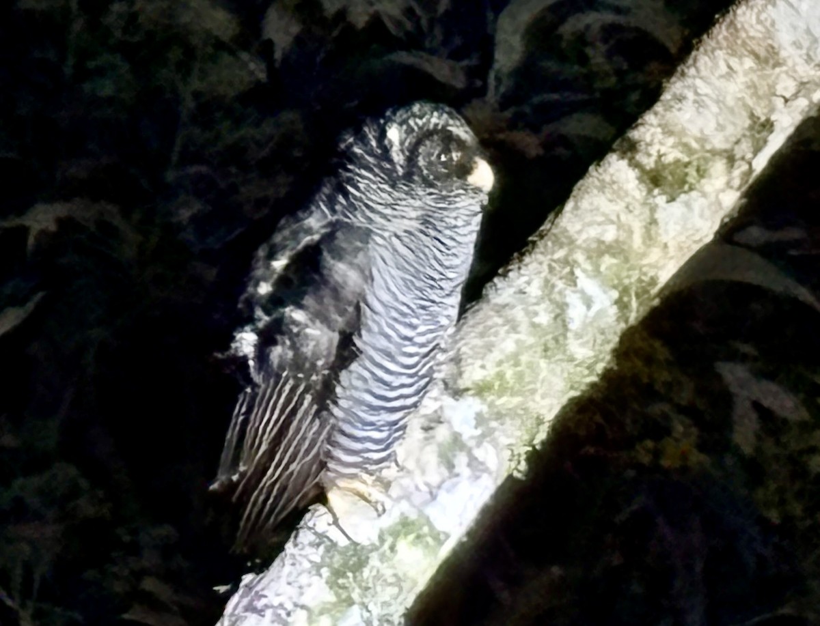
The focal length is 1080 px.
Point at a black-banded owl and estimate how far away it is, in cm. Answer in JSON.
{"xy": [352, 312], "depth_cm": 80.1}
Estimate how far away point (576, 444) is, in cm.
97.2
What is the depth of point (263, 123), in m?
0.80
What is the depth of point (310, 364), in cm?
78.8
